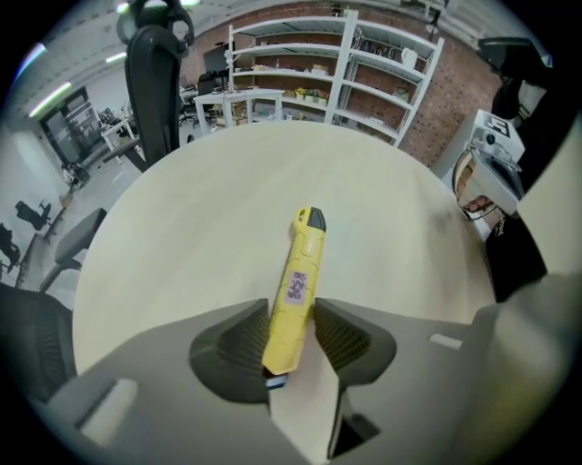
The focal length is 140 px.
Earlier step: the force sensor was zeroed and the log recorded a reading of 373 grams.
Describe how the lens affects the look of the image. The image has a strong wide-angle, fisheye distortion with dark corners.
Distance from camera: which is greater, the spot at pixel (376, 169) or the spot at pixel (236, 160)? The spot at pixel (376, 169)
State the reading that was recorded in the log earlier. 373 grams
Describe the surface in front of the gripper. It is a pale, smooth tabletop with a rounded edge.
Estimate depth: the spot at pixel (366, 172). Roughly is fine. 0.25 m
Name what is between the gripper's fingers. a yellow utility knife
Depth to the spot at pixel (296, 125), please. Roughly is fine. 0.34 m
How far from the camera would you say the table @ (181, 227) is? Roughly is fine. 0.14 m
